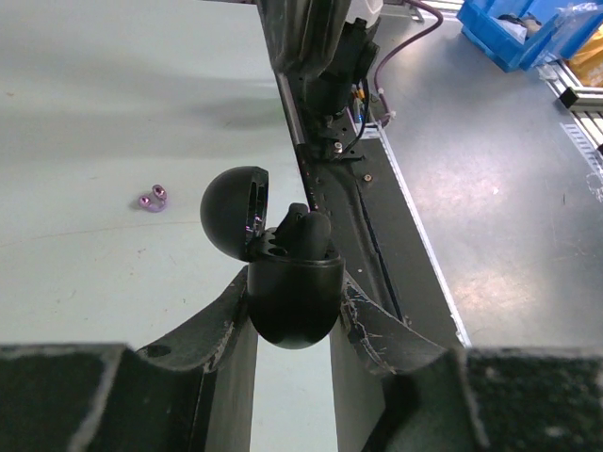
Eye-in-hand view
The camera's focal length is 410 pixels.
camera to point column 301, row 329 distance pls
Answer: 96 millimetres
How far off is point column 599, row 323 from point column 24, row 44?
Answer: 787 millimetres
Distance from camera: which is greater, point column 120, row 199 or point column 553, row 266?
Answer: point column 553, row 266
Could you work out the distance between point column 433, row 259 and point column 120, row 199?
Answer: 352 millimetres
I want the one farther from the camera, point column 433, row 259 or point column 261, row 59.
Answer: point column 261, row 59
